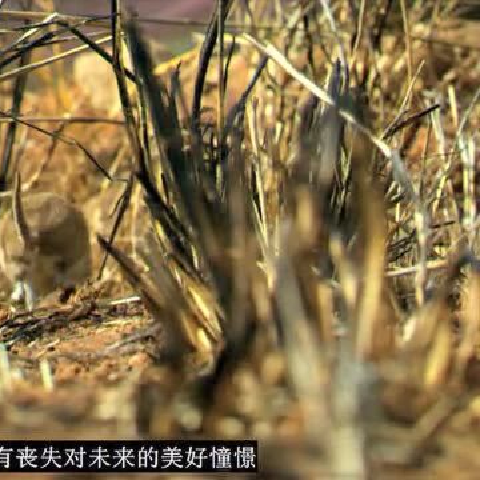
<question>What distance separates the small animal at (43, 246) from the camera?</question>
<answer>It's roughly 902 millimeters from the lens.</answer>
